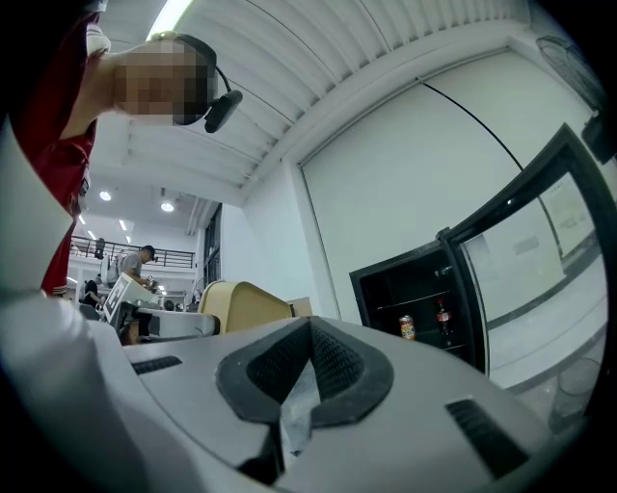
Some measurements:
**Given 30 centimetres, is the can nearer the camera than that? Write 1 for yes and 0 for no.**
0

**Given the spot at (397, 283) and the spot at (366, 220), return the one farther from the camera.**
The spot at (366, 220)

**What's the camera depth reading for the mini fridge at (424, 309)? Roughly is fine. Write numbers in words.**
Fifty-six centimetres

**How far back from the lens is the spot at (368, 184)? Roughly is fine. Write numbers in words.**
One hundred twenty centimetres

